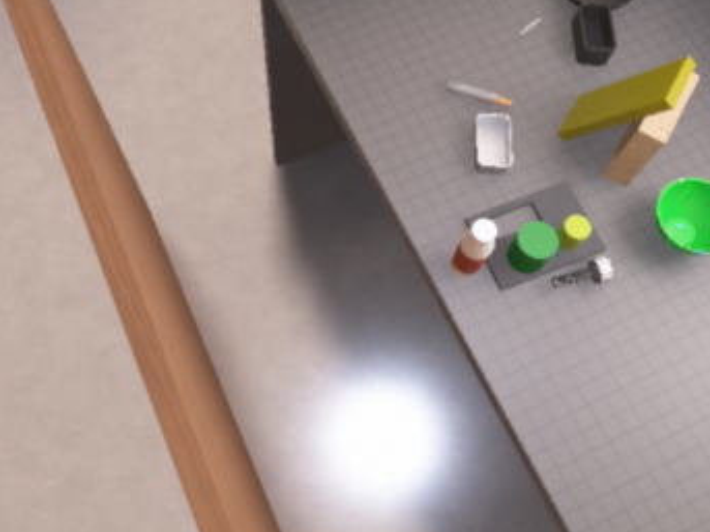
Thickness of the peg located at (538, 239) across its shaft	55 millimetres
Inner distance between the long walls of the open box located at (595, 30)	44 millimetres
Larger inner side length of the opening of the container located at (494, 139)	85 millimetres
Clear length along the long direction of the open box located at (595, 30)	86 millimetres
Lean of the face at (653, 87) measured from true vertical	30 deg
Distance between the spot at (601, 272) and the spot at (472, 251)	195 millimetres
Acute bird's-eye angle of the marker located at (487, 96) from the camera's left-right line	18 deg
